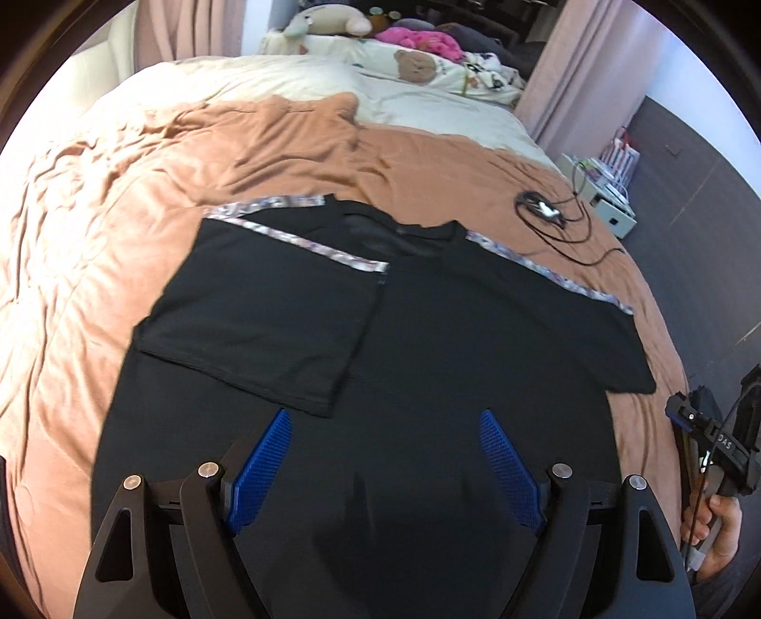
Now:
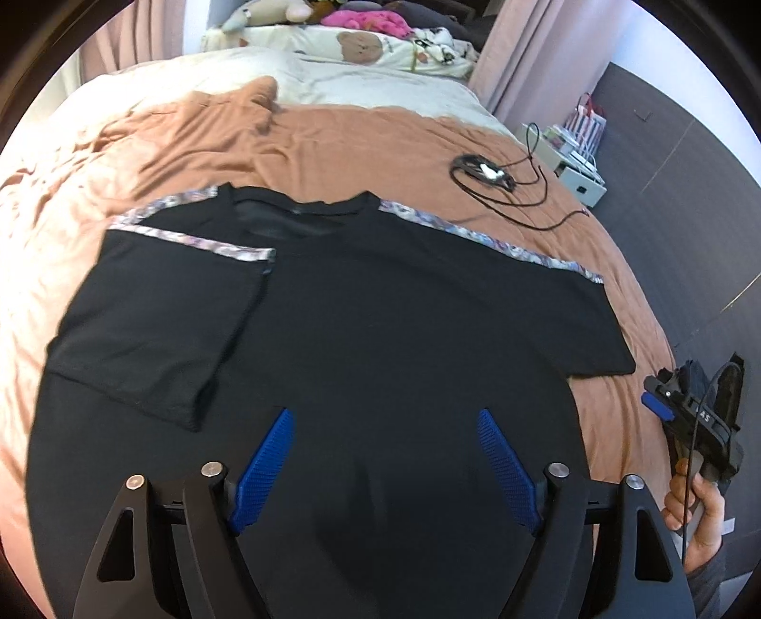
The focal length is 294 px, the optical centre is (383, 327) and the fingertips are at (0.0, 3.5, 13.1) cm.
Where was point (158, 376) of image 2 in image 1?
[285, 367]
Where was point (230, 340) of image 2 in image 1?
[357, 340]
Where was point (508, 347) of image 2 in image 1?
[564, 363]
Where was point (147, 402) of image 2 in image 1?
[274, 390]
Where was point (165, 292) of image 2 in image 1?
[285, 289]
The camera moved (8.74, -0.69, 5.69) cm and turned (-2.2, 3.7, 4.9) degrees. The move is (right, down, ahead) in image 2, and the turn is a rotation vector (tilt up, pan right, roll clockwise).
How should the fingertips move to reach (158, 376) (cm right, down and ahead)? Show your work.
In image 1: (285, 367)
Lens distortion: too large to triangulate
Depth ~ 18.9 cm
Right of the camera ~ -18.8 cm
Down from the camera ~ 4.1 cm
Offset = (right, down, depth) - fingertips = (-18.8, 4.1, 18.9) - (0.0, 3.5, 13.1) = (-18.8, 0.6, 5.8) cm
Would the fingertips close on that exact spot? no
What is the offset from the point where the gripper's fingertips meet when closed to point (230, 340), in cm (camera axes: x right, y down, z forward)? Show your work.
In image 1: (357, 340)
Lens distortion: too large to triangulate
Depth ~ 22.7 cm
Right of the camera ~ -13.0 cm
Down from the camera ~ 1.1 cm
Offset = (right, down, depth) - fingertips = (-13.0, 1.1, 22.7) - (0.0, 3.5, 13.1) = (-13.0, -2.4, 9.6) cm
Would the fingertips close on that exact spot? no
